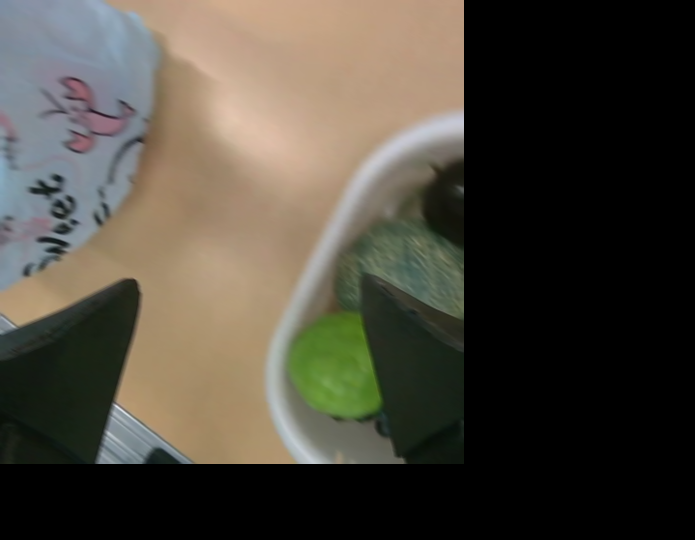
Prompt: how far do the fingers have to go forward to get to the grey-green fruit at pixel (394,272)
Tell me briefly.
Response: About 0.076m, forward only.

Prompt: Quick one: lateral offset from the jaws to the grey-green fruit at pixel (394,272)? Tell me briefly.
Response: Something like 0.102m to the right.

